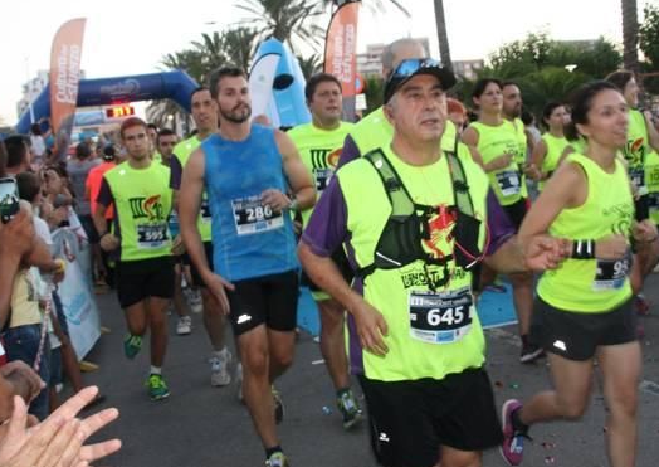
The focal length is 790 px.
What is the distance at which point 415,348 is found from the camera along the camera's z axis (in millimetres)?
2963

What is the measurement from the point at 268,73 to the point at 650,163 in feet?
17.4

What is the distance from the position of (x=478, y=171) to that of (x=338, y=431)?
2511 mm

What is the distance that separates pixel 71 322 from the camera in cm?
752

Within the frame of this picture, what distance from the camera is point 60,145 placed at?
15198mm

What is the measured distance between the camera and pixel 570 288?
3.74 metres

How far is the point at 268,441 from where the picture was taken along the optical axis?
14.3ft

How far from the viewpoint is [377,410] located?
301 centimetres

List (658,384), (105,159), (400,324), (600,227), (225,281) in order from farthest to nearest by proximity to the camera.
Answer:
1. (105,159)
2. (658,384)
3. (225,281)
4. (600,227)
5. (400,324)

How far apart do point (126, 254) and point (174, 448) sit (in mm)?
1943

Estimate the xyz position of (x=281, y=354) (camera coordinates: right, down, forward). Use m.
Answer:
(-0.28, 0.71, 4.61)

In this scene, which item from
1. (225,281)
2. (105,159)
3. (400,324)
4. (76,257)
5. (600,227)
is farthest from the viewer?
(105,159)

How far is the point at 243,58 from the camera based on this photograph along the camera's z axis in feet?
146

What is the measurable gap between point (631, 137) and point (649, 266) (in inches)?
50.1

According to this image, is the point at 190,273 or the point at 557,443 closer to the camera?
the point at 557,443

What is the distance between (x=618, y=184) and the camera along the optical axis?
3.78 metres

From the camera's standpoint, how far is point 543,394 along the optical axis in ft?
12.8

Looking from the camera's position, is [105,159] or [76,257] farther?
[105,159]

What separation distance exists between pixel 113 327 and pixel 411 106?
6.89 meters

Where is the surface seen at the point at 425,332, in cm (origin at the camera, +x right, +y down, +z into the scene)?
(36, 37, 296)

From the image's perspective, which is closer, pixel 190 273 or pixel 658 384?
pixel 658 384

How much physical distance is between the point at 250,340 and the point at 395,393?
1.61 metres

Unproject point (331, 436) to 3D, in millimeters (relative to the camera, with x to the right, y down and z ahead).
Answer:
(13, 1301, 5065)
